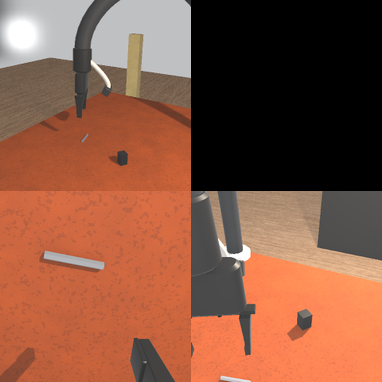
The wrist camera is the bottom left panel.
Forward distance along the approach axis, fingertips to the driver bit @ (73, 260)?
82 millimeters
Work out how far left or right the driver bit @ (73, 260) is from the claw.
right by 7 millimeters
What vertical offset, in the gripper frame, lies between the driver bit @ (73, 260) and the gripper's approach axis?
up by 15 millimeters
